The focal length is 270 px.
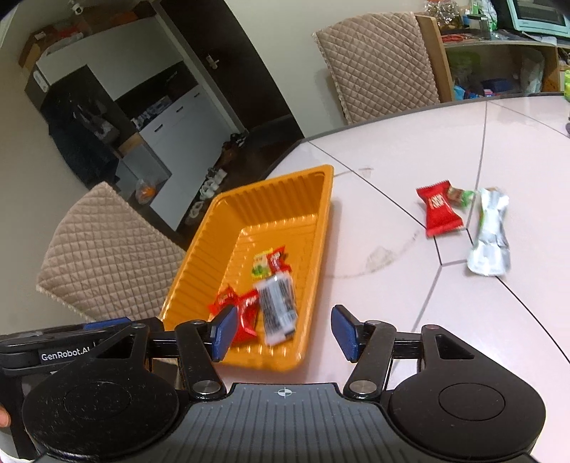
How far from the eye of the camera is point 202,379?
0.06 metres

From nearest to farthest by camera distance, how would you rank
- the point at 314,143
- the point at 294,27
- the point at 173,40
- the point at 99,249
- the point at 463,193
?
the point at 463,193 → the point at 314,143 → the point at 99,249 → the point at 294,27 → the point at 173,40

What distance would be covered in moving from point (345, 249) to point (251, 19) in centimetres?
128.5

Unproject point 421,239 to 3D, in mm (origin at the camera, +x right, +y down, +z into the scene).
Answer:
(166, -9, 296)

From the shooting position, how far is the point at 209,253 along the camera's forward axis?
1.327 ft

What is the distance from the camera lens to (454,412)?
0.04 m

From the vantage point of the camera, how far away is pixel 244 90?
8.768 feet

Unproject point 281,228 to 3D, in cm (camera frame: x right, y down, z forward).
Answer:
(-0.7, -2.8, 42.3)

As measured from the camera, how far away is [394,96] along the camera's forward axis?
93.0 cm

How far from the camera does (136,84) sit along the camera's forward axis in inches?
70.64

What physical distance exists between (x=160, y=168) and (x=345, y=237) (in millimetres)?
2131

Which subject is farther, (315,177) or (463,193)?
(315,177)

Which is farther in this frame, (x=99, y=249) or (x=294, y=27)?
(x=294, y=27)

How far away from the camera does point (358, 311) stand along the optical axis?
280 mm

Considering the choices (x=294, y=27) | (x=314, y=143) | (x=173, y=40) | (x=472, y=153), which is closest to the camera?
(x=472, y=153)

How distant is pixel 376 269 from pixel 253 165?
2292mm

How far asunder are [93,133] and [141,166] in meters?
0.55

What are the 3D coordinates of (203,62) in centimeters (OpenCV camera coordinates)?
(-96.1, -214.5, 246.7)

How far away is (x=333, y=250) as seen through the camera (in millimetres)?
349

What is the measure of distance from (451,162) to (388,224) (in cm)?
16.4

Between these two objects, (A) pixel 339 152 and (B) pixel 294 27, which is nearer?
(A) pixel 339 152

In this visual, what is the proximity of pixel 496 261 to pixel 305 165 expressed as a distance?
1.307 feet

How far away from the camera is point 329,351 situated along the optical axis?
0.27 meters
